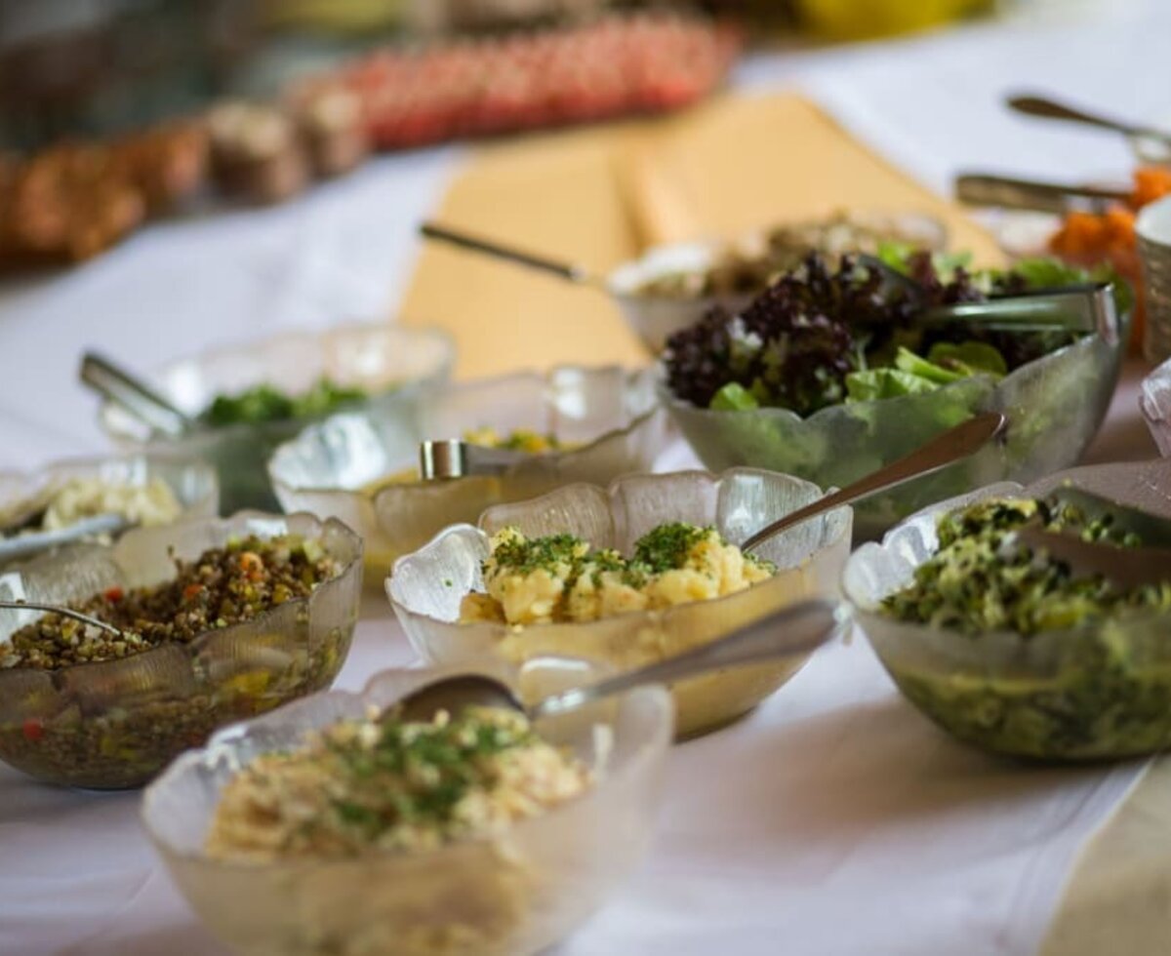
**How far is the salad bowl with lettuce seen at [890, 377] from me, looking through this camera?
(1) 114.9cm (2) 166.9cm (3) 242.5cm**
(1)

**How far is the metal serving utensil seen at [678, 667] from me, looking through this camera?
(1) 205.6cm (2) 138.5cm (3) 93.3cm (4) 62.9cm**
(3)

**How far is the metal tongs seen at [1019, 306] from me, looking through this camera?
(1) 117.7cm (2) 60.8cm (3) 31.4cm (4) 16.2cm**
(1)

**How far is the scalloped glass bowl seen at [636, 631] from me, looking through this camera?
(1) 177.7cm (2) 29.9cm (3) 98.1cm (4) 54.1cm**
(3)

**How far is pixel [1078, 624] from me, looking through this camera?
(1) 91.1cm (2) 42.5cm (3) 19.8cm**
(1)

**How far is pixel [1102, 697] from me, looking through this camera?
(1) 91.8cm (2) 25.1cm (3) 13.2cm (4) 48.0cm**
(1)

